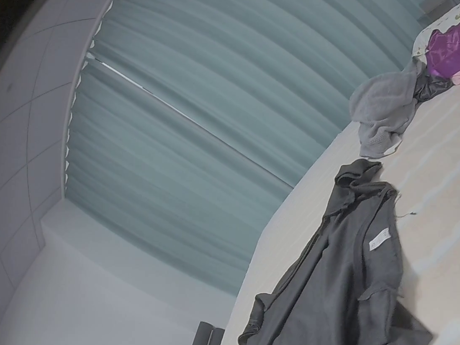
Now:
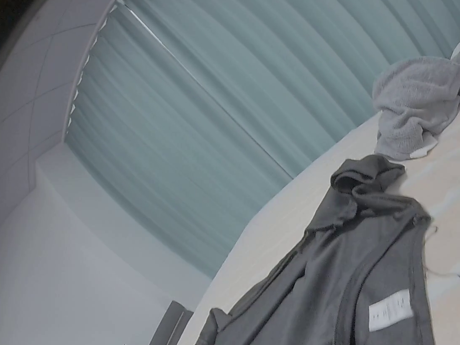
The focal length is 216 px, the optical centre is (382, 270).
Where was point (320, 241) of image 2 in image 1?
[334, 222]
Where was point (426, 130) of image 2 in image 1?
[392, 132]
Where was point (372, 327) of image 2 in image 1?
[371, 250]
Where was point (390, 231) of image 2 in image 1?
[376, 203]
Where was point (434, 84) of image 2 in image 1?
[393, 95]
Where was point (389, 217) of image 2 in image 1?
[375, 196]
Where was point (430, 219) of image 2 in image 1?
[397, 191]
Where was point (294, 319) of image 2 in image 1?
[328, 264]
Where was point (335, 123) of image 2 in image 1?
[320, 130]
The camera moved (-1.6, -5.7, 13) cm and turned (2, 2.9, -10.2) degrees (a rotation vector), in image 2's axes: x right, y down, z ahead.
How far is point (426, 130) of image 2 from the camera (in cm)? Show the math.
Match in image 1: (392, 132)
Lens distortion: too large to triangulate
Depth by eye ~ 27.2 cm
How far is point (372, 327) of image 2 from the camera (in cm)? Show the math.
Match in image 1: (371, 250)
Lens distortion: small
Without the rotation = (371, 250) rotated by (-2, -2.9, 10.2) degrees = (363, 255)
Parallax in y = 255 - 327 = -72 px
Pixels from centre = 255 - 270 = -15 px
Depth = (focal length * move down - pixels from centre * move ahead) / parallax = (216 * (-5.7) - (-15) * 13) / (-72) = (-1231.2 - (-195)) / (-72) = -1036.2 / (-72) = 14.4 cm
